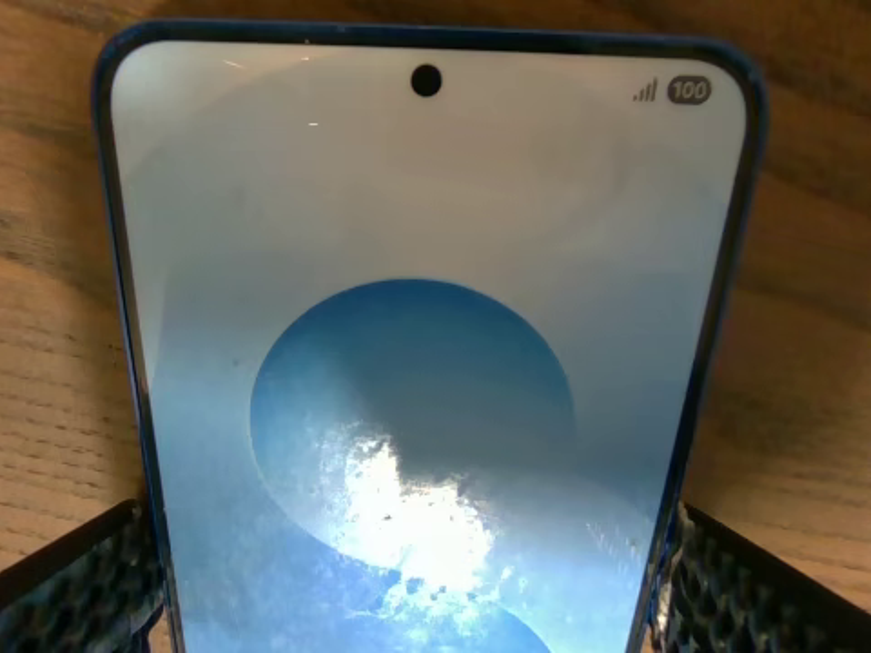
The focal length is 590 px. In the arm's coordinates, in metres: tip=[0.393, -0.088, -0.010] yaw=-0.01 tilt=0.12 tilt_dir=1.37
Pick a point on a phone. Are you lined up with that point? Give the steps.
Phone: pixel (429, 207)
Spot straight below the gripper: (401, 535)
Error right in the image ≈ 0.003 m
Error up in the image ≈ 0.054 m
Image right, in the arm's axes = (cos(yaw), sin(yaw)) = (cos(-0.01), sin(-0.01)) = (1.000, -0.010)
Image up, in the arm's axes = (-sin(yaw), cos(yaw)) = (0.010, 1.000)
Move = error right × image right + error up × image up = 0.003 × (1.000, -0.010) + 0.054 × (0.010, 1.000) = (0.004, 0.054) m
New position = tip + move = (0.393, -0.088) + (0.004, 0.054) = (0.397, -0.034) m
Distance to move = √(0.004² + 0.054²) = 0.054 m
Lined up (within 0.02 m)? 0.054 ≥ 0.02, so no
